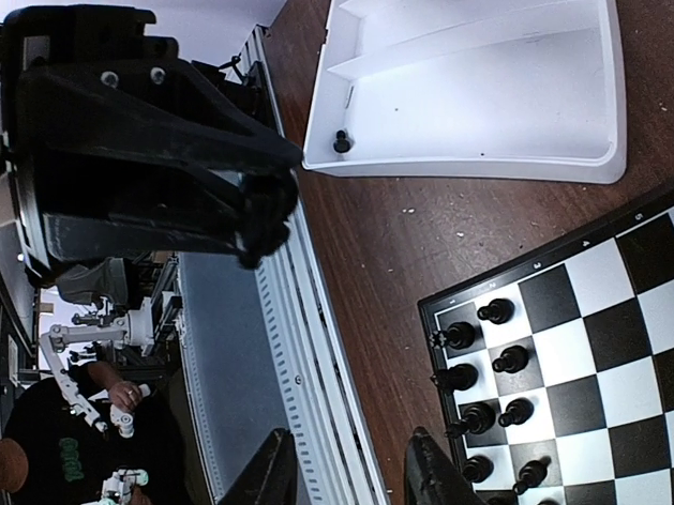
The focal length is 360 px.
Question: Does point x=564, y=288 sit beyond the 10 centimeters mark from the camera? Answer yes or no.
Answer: yes

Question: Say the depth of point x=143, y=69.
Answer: around 9.6 centimeters

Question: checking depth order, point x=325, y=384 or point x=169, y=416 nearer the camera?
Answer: point x=325, y=384

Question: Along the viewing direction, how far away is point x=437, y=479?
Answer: around 6.4 centimeters

